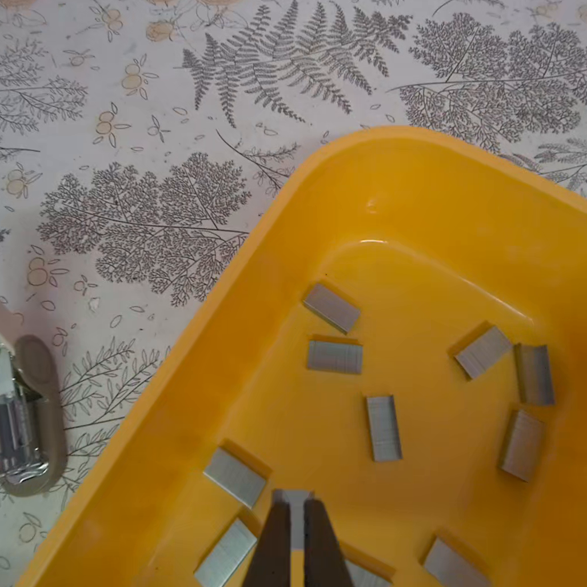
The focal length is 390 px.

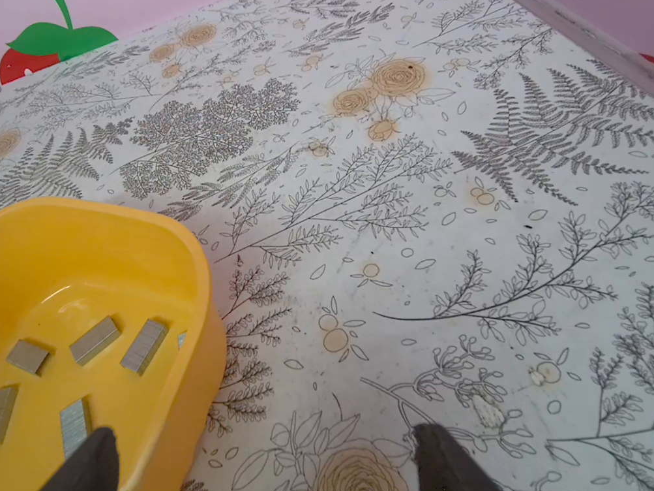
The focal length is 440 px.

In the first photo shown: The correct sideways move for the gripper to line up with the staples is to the right.
